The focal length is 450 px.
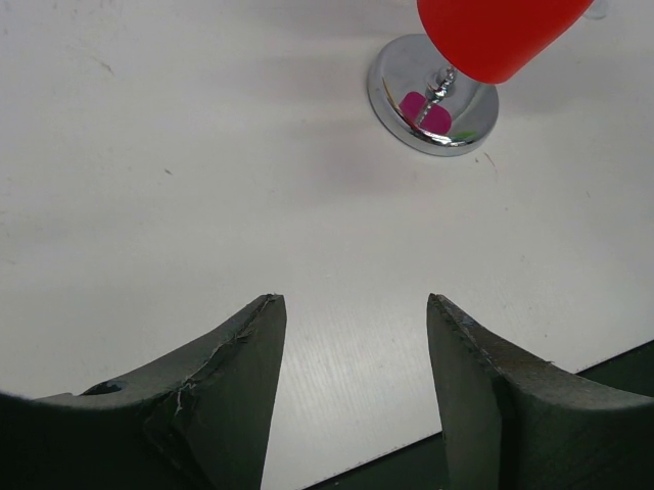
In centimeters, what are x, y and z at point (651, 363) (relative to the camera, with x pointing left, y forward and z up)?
(-33.0, 42.1, -12.1)

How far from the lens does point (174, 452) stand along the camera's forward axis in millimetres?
65

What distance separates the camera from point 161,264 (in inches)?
14.19

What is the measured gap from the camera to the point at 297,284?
377 mm

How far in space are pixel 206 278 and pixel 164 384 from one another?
11.66 inches

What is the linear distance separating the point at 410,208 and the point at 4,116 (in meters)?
0.35

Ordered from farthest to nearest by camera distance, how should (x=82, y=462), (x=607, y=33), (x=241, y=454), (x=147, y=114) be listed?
(x=607, y=33) → (x=147, y=114) → (x=241, y=454) → (x=82, y=462)

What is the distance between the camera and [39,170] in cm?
36.7

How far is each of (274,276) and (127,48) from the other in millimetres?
255

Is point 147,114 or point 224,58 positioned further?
point 224,58

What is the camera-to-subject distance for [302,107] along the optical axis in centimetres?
43.9

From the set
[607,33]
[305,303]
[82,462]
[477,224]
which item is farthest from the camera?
[607,33]

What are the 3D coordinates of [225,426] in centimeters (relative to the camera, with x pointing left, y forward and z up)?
(2.0, 8.7, -3.5)

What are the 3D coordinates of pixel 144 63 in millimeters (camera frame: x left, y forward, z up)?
(167, 420, 167)

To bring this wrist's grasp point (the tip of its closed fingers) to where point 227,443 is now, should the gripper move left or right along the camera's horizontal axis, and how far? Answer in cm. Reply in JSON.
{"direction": "left", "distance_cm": 2.9}

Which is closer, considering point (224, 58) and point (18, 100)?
point (18, 100)

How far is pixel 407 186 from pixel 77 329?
0.996ft

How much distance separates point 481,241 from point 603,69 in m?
0.34

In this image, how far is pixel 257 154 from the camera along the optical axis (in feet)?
1.35

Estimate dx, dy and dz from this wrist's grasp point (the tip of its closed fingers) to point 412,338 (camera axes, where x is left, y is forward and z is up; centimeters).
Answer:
(-6.5, 23.2, -6.2)

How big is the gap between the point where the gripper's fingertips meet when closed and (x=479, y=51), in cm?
18.6

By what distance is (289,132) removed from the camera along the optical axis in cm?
42.7

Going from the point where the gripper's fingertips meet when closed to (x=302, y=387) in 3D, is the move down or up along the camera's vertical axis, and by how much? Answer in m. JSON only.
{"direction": "down", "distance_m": 0.092}

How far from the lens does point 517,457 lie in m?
0.06

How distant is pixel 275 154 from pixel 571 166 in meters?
0.34

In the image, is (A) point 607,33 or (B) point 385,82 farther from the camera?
(A) point 607,33

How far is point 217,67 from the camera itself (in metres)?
0.43
